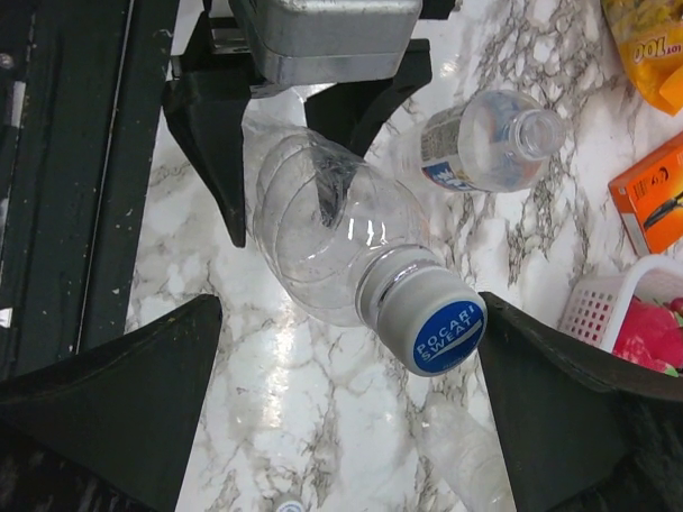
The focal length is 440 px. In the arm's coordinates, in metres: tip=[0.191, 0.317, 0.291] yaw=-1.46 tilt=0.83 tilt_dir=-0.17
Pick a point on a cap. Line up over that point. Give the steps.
Cap: at (430, 320)
Spot straight below the gripper: (344, 303)
Error right in the image ≈ 0.013 m
Error up in the image ≈ 0.003 m
Image right, in the arm's axes = (cos(yaw), sin(yaw)) = (cos(-1.46), sin(-1.46)) = (0.111, -0.994)
Image up, in the arm's axes = (-sin(yaw), cos(yaw)) = (0.994, 0.111)
Move = error right * image right + error up * image up = 0.013 * (0.111, -0.994) + 0.003 * (0.994, 0.111) = (0.004, -0.013) m
Goal = tip + move = (0.191, 0.317) + (0.004, -0.013) = (0.195, 0.304) m
Distance to move = sqrt(0.004^2 + (-0.013)^2) = 0.014 m
Lined up to begin with (within 0.02 m)? 0.014 < 0.02, so yes
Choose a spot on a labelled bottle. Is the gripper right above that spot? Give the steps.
Labelled bottle: at (340, 231)
Spot straight below the gripper: (344, 303)
Error right in the image ≈ -0.001 m
Error up in the image ≈ 0.024 m
Image right, in the arm's axes = (cos(yaw), sin(yaw)) = (cos(-1.46), sin(-1.46)) = (0.111, -0.994)
Image up, in the arm's axes = (-sin(yaw), cos(yaw)) = (0.994, 0.111)
Move = error right * image right + error up * image up = -0.001 * (0.111, -0.994) + 0.024 * (0.994, 0.111) = (0.024, 0.004) m
Goal = tip + move = (0.191, 0.317) + (0.024, 0.004) = (0.215, 0.321) m
Distance to move = sqrt(0.024^2 + 0.004^2) = 0.024 m
Lined up (within 0.02 m)? 0.024 >= 0.02, so no
